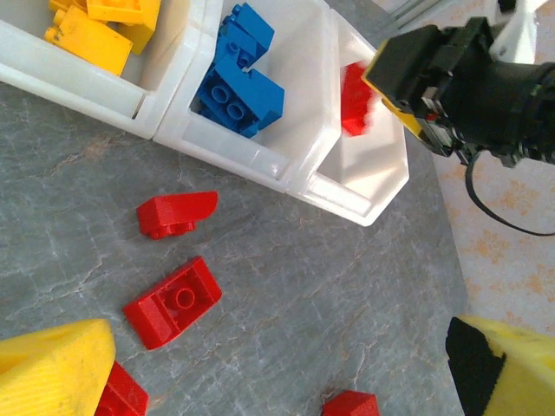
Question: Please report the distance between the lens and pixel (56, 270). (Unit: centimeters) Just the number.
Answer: 19.6

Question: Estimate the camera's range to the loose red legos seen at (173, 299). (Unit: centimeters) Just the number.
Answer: 21.6

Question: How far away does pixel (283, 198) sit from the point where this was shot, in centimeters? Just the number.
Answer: 33.2

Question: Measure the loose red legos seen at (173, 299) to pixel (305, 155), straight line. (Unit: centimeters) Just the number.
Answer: 14.9

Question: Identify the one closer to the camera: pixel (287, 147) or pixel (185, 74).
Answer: pixel (185, 74)

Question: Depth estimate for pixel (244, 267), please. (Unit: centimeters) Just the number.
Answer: 28.3

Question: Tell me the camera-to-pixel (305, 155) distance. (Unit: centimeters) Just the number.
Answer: 28.0

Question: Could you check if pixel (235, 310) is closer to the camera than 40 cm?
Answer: Yep.

